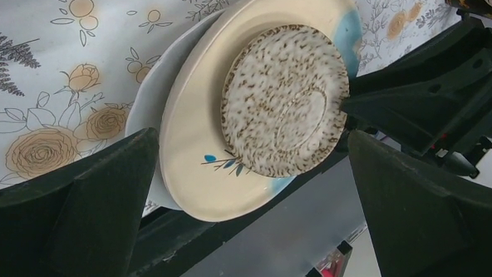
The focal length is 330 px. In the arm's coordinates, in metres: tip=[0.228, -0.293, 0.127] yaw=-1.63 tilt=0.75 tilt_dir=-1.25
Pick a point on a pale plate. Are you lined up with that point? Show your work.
Pale plate: at (213, 187)
Where the gripper would land if lowered vertically: (174, 73)
Error right in the image ~ 0.011 m
Error up in the image ~ -0.103 m
Image right, in the arm's axes = (cos(yaw), sin(yaw)) = (cos(-1.63), sin(-1.63)) = (-0.059, -0.998)
Image up, in the arm's axes = (-sin(yaw), cos(yaw)) = (0.998, -0.059)
Move = error right * image right + error up * image up = 0.011 * (-0.059, -0.998) + (-0.103) * (0.998, -0.059) = (-0.103, -0.005) m
New position = tip + move = (0.228, -0.293) + (-0.103, -0.005) = (0.125, -0.298) m
Distance to move = sqrt((-0.103)**2 + (-0.005)**2) = 0.103 m
Lined up (within 0.02 m)? 0.103 >= 0.02, so no
